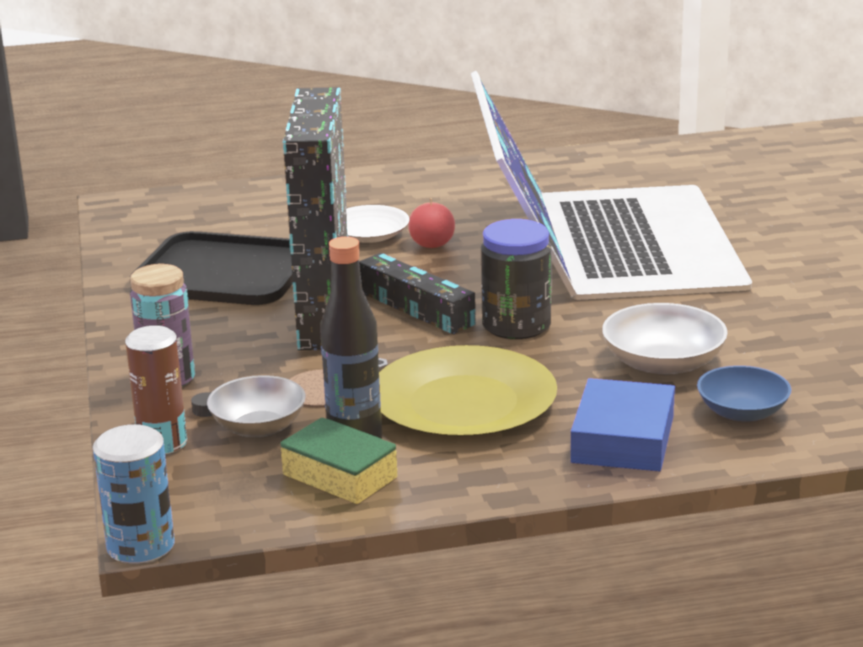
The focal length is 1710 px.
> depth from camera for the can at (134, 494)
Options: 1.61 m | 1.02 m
1.61 m
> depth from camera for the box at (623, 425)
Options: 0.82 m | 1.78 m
1.78 m
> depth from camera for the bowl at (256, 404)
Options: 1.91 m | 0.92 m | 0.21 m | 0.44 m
1.91 m
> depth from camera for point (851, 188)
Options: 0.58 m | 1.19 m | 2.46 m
2.46 m
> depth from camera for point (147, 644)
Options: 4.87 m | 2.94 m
2.94 m
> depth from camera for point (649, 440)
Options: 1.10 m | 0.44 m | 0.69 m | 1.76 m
1.76 m
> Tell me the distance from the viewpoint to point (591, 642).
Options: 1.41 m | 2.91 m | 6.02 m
2.91 m
